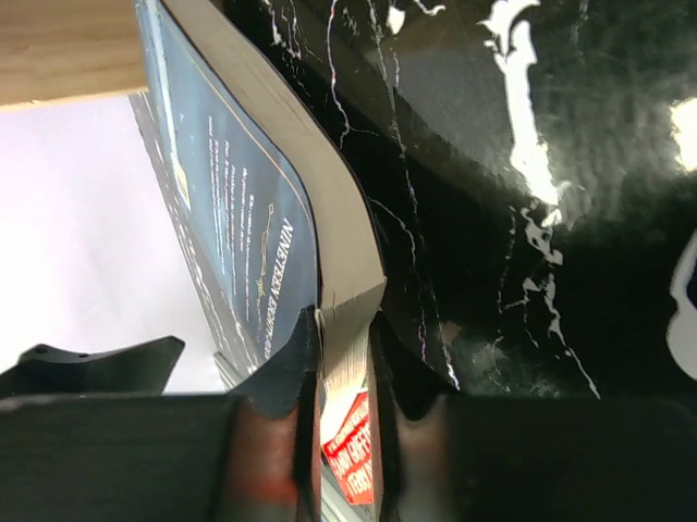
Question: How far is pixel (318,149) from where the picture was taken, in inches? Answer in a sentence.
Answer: From the lens, pixel (318,149) is about 5.4 inches away.

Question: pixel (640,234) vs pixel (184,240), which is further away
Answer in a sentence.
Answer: Checking pixel (640,234) against pixel (184,240), the farther from the camera turns out to be pixel (184,240).

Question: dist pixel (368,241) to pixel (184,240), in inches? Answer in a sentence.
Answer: The Euclidean distance from pixel (368,241) to pixel (184,240) measures 20.5 inches.

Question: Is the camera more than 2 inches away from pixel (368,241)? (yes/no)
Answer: yes

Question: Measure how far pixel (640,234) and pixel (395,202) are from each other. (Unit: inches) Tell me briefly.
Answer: Straight-line distance, pixel (640,234) to pixel (395,202): 2.9 inches.

